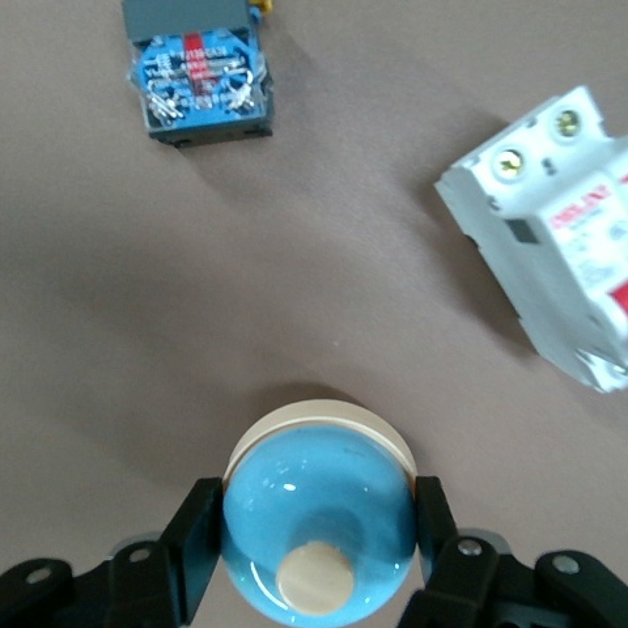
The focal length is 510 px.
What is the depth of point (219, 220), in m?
0.167
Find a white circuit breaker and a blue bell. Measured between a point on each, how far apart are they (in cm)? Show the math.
White circuit breaker: pixel (605, 288), depth ≈ 11.2 cm
Blue bell: pixel (317, 518), depth ≈ 12.9 cm
Gap in the image plane ≈ 8.7 cm
Depth gap = 12.9 − 11.2 = 1.7 cm
Straight-line distance = √(gap in the image plane² + depth gap²) = √(8.7² + 1.7²) = 8.9 cm
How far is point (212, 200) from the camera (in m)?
0.165
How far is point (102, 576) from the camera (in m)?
0.112
